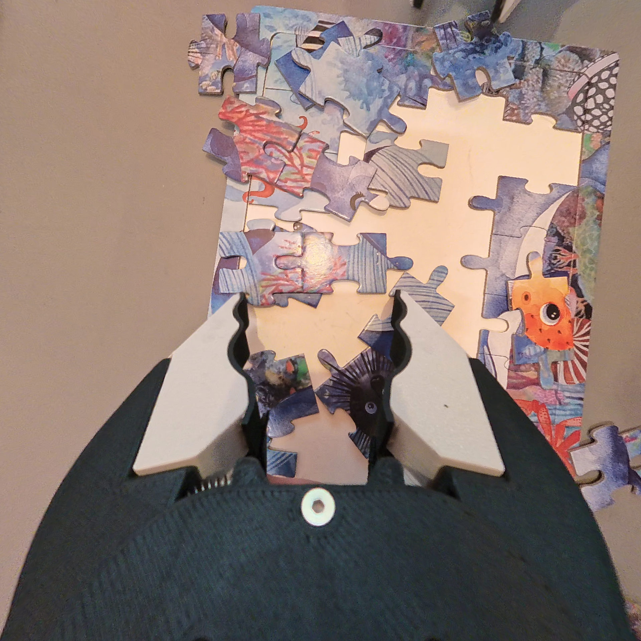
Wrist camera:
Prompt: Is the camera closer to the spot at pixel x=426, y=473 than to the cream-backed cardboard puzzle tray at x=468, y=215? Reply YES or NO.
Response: YES

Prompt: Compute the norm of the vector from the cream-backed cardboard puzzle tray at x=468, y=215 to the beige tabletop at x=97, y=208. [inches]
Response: 8.4 in

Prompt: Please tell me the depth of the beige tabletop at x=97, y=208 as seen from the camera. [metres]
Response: 0.154 m

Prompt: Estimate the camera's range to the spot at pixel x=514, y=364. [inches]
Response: 6.0 in

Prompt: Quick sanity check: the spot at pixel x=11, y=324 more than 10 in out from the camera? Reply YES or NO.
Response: NO

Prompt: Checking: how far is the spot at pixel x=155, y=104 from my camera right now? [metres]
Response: 0.156 m

